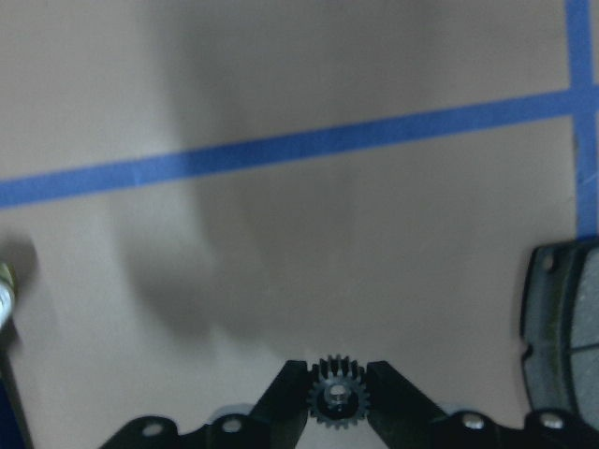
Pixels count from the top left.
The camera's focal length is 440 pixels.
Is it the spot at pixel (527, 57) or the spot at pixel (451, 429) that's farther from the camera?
the spot at pixel (527, 57)
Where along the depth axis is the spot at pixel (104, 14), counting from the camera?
15 centimeters
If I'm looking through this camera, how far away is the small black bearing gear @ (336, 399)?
14 centimeters
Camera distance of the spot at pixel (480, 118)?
17 centimeters
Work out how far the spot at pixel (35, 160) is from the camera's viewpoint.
16 centimeters
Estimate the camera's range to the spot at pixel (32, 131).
16 centimeters
